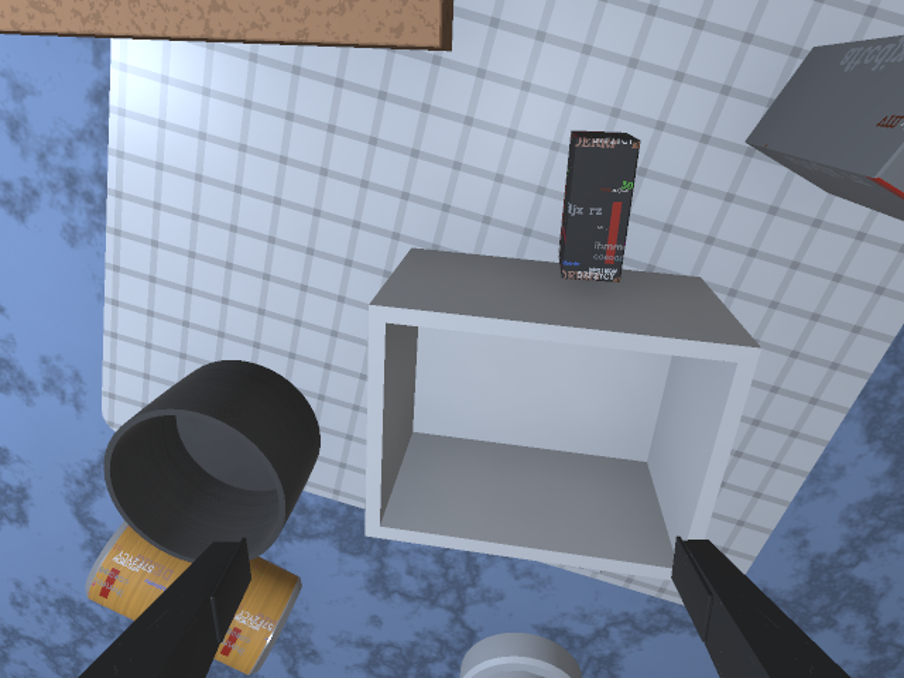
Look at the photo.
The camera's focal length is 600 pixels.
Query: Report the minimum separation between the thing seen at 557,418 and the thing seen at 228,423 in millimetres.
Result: 51 millimeters
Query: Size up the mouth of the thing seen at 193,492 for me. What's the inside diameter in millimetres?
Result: 97 millimeters
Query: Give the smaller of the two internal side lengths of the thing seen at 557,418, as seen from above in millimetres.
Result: 105 millimeters
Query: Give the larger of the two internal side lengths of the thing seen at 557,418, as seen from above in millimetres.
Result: 139 millimeters
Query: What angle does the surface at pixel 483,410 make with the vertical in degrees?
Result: 90 deg
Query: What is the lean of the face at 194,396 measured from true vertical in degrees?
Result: 1 deg
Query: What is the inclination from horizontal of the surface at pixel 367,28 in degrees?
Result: 0 deg
